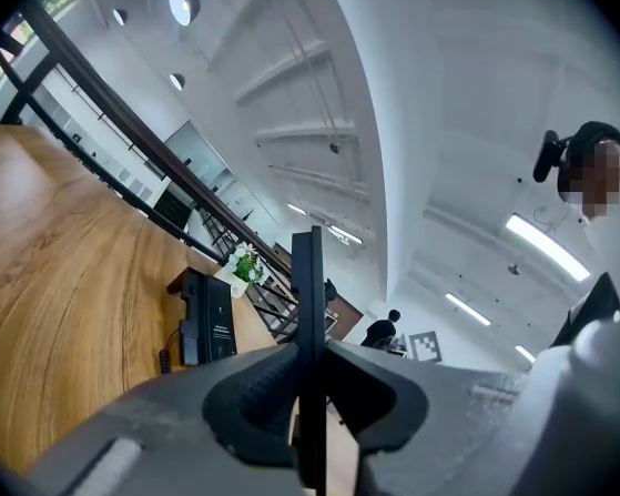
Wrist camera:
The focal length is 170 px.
Input: Identify whichever of the handset at (x=310, y=302) and the spot at pixel (x=387, y=306) lies farther from the camera.
Output: The spot at pixel (x=387, y=306) is further away.
Input: In three-dimensional space, how far apart are the handset at (x=310, y=302) and the spot at pixel (x=359, y=259)? Use meters.
Output: Just about 5.58 m.
Input: Would you say the spot at pixel (x=359, y=259) or the spot at pixel (x=273, y=157) is farther from the camera?
Output: That's the spot at pixel (x=359, y=259).
Input: What's the depth to the spot at pixel (x=216, y=113)? Use meters.
Output: It's about 3.47 m away.
